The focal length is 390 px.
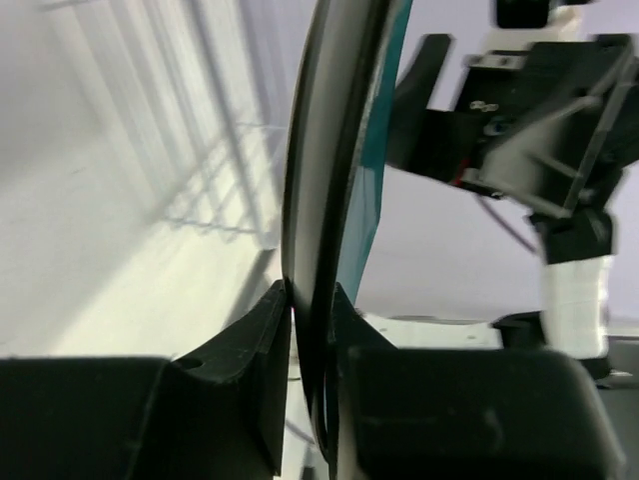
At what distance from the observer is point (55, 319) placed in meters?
0.262

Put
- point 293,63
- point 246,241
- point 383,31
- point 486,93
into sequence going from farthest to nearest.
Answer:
1. point 293,63
2. point 246,241
3. point 486,93
4. point 383,31

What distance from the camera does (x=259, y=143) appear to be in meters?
0.633

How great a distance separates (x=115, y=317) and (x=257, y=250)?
327mm

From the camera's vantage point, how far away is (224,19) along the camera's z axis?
1.661 feet

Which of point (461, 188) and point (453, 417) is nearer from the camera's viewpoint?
point (453, 417)

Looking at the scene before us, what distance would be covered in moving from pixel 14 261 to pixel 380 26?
261mm

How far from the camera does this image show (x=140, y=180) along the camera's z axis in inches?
13.74

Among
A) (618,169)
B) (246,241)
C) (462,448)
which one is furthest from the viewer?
(246,241)

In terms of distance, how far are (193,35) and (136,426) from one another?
489 millimetres

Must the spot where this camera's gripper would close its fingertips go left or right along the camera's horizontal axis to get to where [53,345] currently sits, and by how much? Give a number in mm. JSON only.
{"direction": "left", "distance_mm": 176}

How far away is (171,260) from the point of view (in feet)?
1.300

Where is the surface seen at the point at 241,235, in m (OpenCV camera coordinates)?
(-0.118, -0.014, 0.569)

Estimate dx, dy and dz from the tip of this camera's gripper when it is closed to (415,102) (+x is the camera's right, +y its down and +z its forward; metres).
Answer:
(0.069, -0.112, 0.113)

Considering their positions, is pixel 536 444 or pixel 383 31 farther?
pixel 383 31

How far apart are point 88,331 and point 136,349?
61 millimetres

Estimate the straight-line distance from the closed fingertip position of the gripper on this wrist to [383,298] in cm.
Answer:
78.3

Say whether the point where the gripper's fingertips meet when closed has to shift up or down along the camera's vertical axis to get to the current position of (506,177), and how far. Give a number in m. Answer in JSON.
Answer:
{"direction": "up", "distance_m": 0.049}

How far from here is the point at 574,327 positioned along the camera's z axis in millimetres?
431

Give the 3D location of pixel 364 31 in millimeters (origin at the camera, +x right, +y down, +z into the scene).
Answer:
(8, -42, 76)

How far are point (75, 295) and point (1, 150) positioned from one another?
106 mm

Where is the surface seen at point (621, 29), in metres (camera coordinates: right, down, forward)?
(0.423, -0.304, 0.546)

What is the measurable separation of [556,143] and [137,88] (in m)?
0.332

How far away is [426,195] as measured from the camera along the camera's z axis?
74.0 cm

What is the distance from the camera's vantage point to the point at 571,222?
0.324 metres

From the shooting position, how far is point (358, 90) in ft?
0.260

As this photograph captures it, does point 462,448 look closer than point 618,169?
Yes
